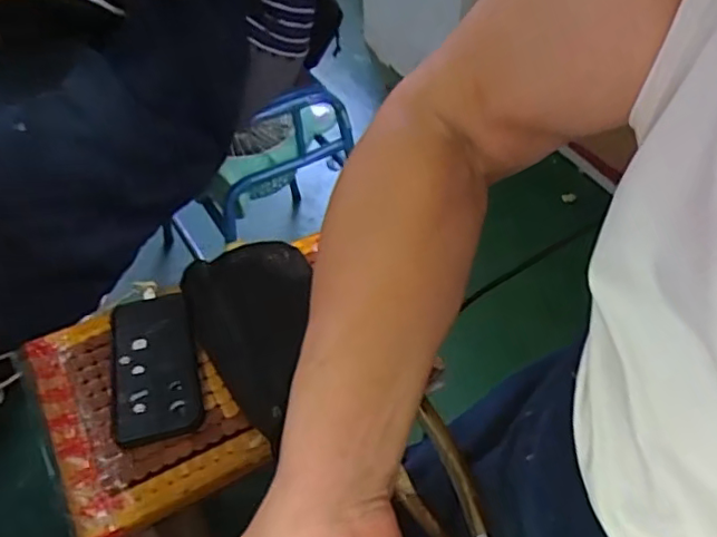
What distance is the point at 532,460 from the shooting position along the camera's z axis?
1.285 ft

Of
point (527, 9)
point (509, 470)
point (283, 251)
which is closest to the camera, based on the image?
point (527, 9)

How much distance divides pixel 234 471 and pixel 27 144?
1.641 ft

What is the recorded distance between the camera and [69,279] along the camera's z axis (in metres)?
0.96

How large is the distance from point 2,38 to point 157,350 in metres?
0.45

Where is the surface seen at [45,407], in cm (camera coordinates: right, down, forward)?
(-29.5, 13.1, 62.3)

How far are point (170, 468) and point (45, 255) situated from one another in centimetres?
45.4

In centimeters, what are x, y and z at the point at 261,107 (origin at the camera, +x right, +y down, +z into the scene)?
(-14.2, -23.7, 96.5)

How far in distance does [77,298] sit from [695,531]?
3.071 ft

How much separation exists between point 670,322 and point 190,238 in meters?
1.22

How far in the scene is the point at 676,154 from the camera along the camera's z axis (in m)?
0.25

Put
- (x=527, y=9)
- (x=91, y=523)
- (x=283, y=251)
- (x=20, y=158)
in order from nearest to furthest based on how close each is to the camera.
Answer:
(x=527, y=9) → (x=91, y=523) → (x=283, y=251) → (x=20, y=158)

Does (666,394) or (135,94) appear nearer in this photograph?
(666,394)

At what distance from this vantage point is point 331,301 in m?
0.33

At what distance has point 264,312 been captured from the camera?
2.246 ft

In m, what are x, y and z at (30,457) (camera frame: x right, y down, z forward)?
(-0.535, 0.310, 1.078)

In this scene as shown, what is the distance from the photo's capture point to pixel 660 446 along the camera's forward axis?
0.27 metres

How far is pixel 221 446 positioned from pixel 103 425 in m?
0.12

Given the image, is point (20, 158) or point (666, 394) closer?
point (666, 394)

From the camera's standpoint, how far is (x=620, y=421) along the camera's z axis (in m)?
0.29

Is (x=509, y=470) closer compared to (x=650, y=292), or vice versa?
(x=650, y=292)

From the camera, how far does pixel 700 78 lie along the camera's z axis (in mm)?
223

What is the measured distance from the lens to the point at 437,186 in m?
0.34
